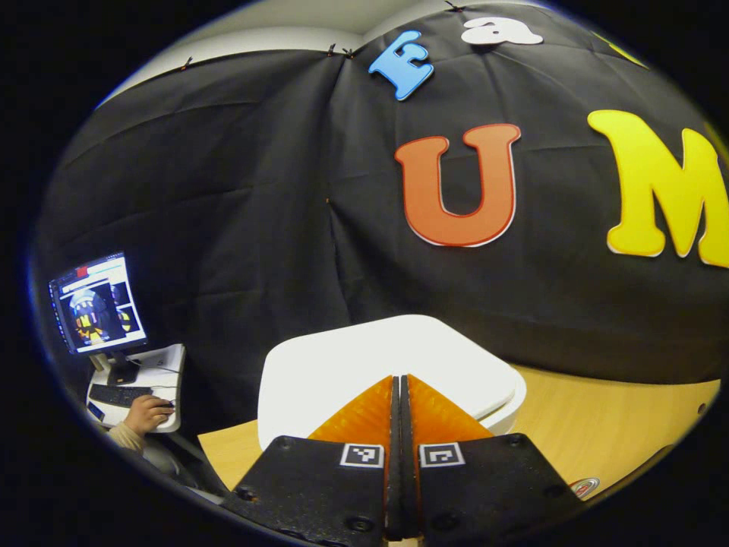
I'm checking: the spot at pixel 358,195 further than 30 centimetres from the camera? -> Yes
